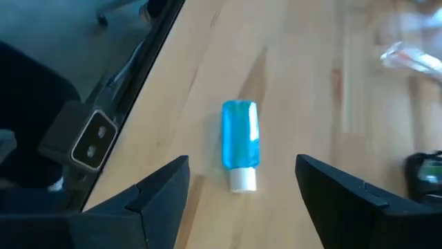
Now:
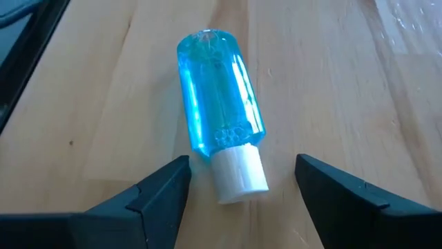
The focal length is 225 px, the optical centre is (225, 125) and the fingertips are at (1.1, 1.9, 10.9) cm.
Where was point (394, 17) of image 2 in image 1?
[349, 111]
